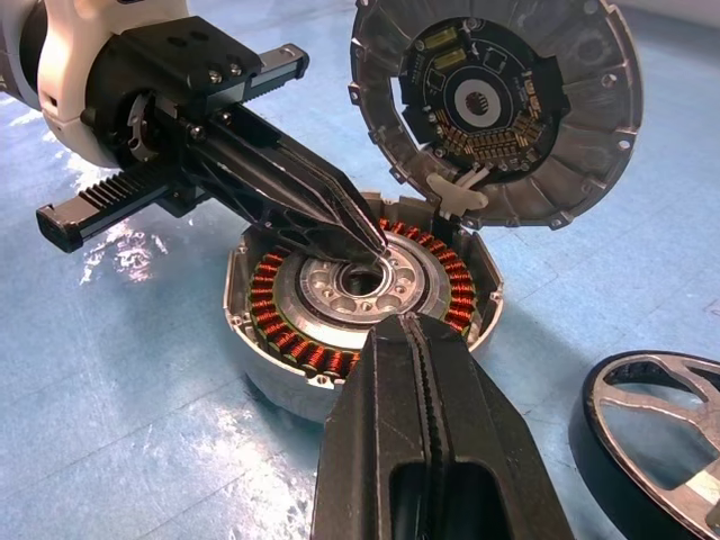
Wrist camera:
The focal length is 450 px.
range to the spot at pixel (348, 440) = 64 mm
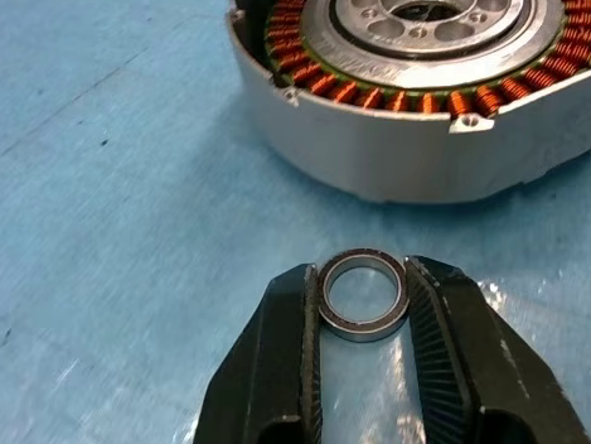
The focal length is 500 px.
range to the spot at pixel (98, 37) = 180 mm
